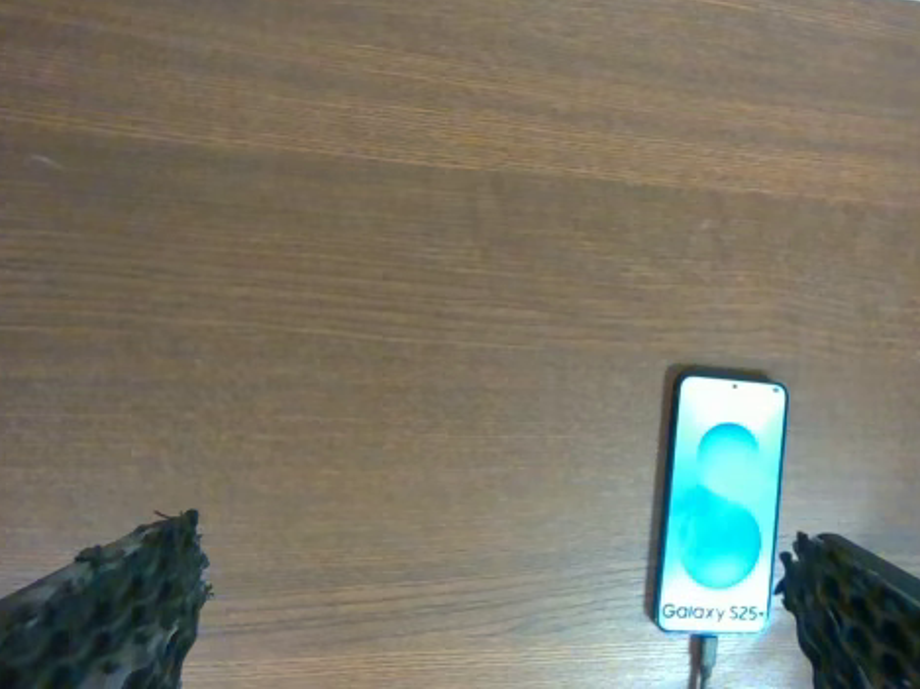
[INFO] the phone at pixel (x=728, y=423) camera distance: 0.40m
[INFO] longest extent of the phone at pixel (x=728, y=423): 0.16m
